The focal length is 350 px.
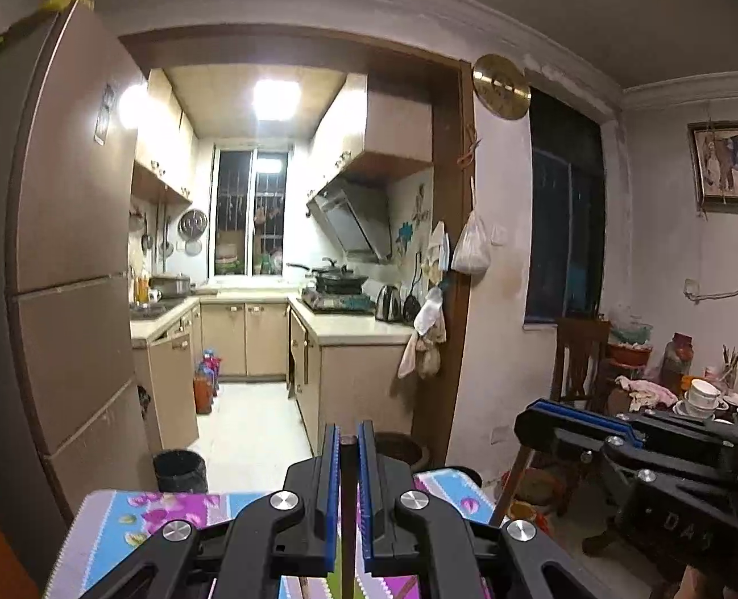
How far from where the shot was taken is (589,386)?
67.26 inches

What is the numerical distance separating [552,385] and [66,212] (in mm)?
2167

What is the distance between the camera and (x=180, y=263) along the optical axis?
2.969 metres

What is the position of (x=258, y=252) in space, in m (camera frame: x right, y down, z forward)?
(-1.095, -0.482, 3.368)

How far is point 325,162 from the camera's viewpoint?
2.364 metres

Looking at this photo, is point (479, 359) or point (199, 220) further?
point (199, 220)

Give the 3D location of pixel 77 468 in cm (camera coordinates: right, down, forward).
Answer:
(-68.3, 37.5, 53.1)

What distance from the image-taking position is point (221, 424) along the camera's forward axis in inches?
83.78

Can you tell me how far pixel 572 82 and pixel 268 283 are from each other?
3072mm

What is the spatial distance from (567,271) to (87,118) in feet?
7.166

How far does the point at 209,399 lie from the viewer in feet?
7.525

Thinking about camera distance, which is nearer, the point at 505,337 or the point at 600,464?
the point at 600,464

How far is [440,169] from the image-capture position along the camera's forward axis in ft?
5.105

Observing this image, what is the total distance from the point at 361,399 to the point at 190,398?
977 mm

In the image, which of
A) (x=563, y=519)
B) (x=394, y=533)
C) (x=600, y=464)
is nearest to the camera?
(x=394, y=533)

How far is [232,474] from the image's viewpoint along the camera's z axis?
62.45 inches

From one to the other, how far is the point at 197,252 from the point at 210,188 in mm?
641

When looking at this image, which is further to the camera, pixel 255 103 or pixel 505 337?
pixel 255 103

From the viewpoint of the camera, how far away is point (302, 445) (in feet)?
6.523

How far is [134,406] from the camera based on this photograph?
0.941 meters

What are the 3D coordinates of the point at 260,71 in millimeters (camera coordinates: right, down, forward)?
(-639, -1465, 1789)

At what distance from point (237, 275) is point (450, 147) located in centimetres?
251.3

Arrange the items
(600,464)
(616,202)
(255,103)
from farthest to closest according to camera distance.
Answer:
1. (255,103)
2. (616,202)
3. (600,464)
